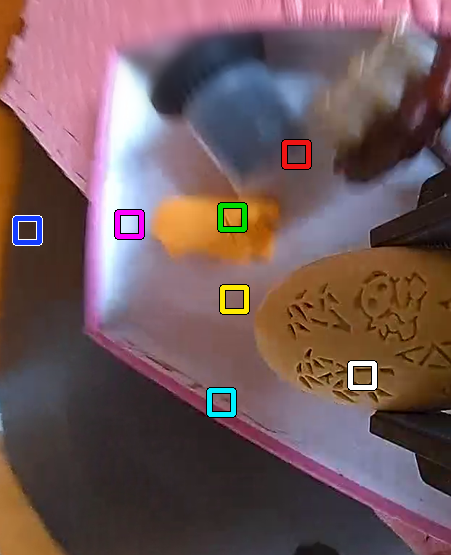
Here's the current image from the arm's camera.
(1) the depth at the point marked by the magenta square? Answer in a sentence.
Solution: The depth is 28.1 centimetres.
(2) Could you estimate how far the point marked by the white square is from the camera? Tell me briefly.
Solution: Close to 10.2 centimetres.
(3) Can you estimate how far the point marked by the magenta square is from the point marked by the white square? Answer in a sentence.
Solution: I'd say 21.0 centimetres.
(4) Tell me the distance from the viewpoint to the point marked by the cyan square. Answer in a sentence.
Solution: I'd say 23.7 centimetres.
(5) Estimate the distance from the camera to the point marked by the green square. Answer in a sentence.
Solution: The depth is 20.0 centimetres.
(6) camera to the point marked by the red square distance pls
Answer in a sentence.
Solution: That's 19.8 centimetres.
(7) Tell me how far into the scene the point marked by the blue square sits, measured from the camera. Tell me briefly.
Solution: Depth: 48.5 centimetres.
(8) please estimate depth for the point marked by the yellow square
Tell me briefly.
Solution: 23.5 centimetres, roughly.
